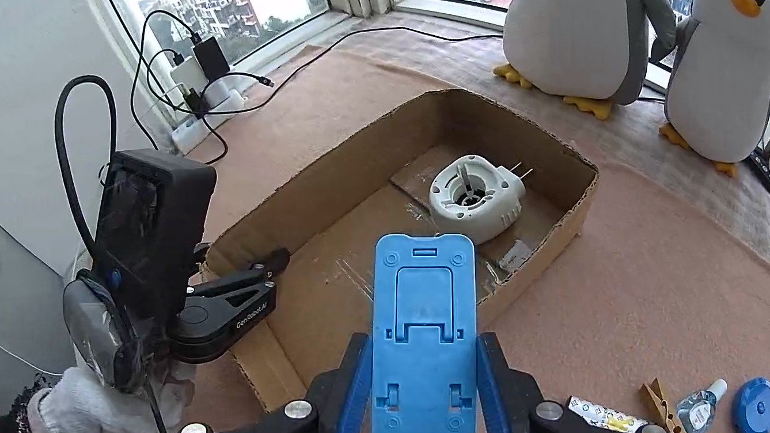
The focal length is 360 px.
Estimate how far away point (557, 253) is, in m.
0.254
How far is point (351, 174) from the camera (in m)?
0.296
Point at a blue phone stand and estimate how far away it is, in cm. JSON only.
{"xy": [424, 341], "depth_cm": 11.6}
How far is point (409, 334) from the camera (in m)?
0.117
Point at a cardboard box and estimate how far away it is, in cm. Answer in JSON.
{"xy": [344, 221], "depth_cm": 31.0}
